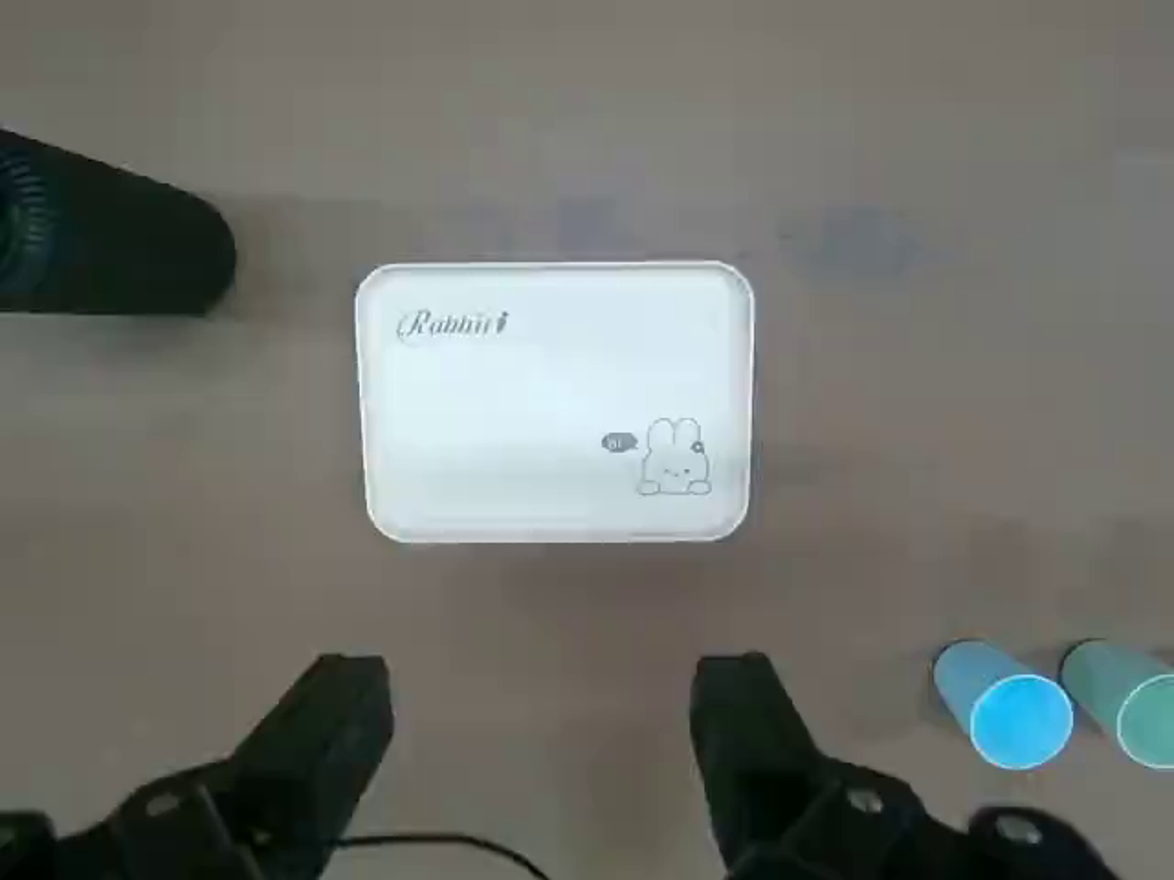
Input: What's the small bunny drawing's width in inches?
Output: 1.9 inches
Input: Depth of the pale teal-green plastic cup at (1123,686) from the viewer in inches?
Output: 21.1 inches
